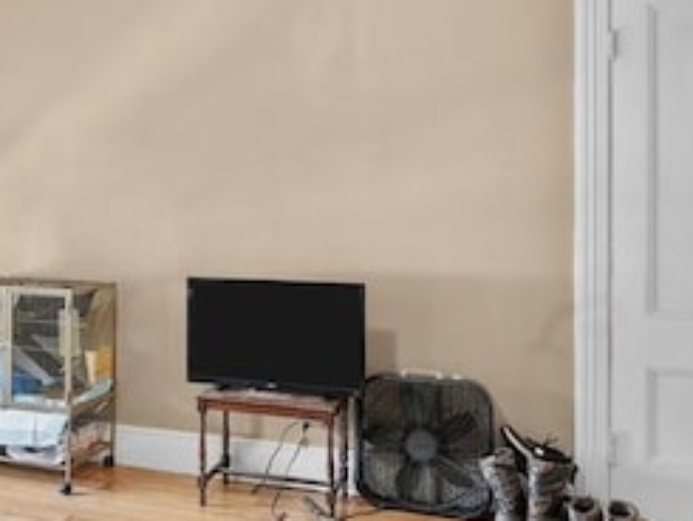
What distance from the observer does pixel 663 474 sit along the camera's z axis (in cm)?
378

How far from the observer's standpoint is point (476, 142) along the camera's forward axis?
386 cm

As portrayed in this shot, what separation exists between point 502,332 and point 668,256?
67cm

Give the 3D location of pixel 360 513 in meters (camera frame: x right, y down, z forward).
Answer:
(0.03, 1.04, 3.73)

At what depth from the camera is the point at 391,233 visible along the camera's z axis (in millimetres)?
3936

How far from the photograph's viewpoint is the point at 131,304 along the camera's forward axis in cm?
415

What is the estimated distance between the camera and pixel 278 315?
377cm

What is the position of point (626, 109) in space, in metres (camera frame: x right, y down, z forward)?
(1.04, -0.60, 3.74)

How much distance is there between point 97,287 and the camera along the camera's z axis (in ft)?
13.2

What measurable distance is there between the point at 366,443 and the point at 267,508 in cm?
50

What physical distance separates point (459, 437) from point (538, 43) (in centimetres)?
164

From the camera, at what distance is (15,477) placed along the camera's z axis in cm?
391

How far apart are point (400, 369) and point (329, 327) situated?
40 cm

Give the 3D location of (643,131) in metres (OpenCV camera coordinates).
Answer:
(1.09, -0.50, 3.73)

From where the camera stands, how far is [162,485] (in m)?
3.94

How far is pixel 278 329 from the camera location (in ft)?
12.4

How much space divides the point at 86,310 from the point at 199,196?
2.49ft

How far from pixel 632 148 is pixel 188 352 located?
198 cm
